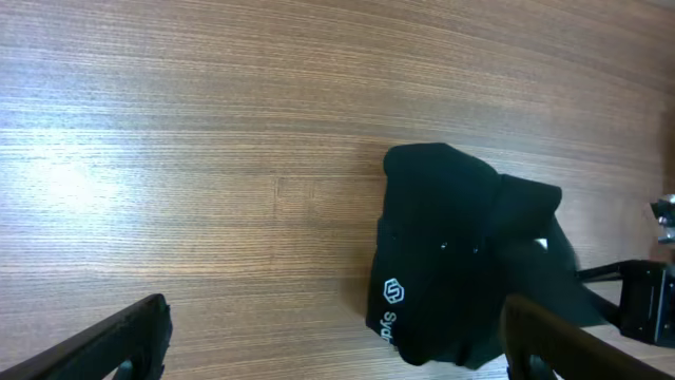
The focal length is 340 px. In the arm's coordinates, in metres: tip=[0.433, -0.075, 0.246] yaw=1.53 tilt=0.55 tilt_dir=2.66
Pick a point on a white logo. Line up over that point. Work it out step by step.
White logo: at (392, 286)
Spot straight below the gripper: (271, 232)
Offset right in the picture ≈ 0.120 m
Offset up in the picture ≈ -0.054 m
Picture right, in the arm's axes = (cos(yaw), sin(yaw)) = (cos(1.53), sin(1.53)) = (0.041, 0.999)
Picture up, in the arm's axes = (-sin(yaw), cos(yaw)) = (-0.999, 0.041)
Move = offset right × picture right + offset up × picture up = 0.120 × (0.041, 0.999) + (-0.054) × (-0.999, 0.041) = (0.059, 0.118) m
Goal = tip + move = (0.433, -0.075) + (0.059, 0.118) = (0.492, 0.043) m
Distance to move = √(0.059² + 0.118²) = 0.132 m
Already lined up (within 0.02 m)? 0.132 ≥ 0.02, so no
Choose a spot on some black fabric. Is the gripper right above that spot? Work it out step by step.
Black fabric: at (467, 214)
Spot straight below the gripper: (271, 232)
Offset right in the picture ≈ 0.194 m
Offset up in the picture ≈ 0.019 m
Picture right, in the arm's axes = (cos(yaw), sin(yaw)) = (cos(1.53), sin(1.53)) = (0.041, 0.999)
Picture up, in the arm's axes = (-sin(yaw), cos(yaw)) = (-0.999, 0.041)
Move = offset right × picture right + offset up × picture up = 0.194 × (0.041, 0.999) + 0.019 × (-0.999, 0.041) = (-0.011, 0.195) m
Goal = tip + move = (0.433, -0.075) + (-0.011, 0.195) = (0.422, 0.120) m
Distance to move = √((-0.011)² + 0.195²) = 0.195 m
Lined up (within 0.02 m)? 0.195 ≥ 0.02, so no
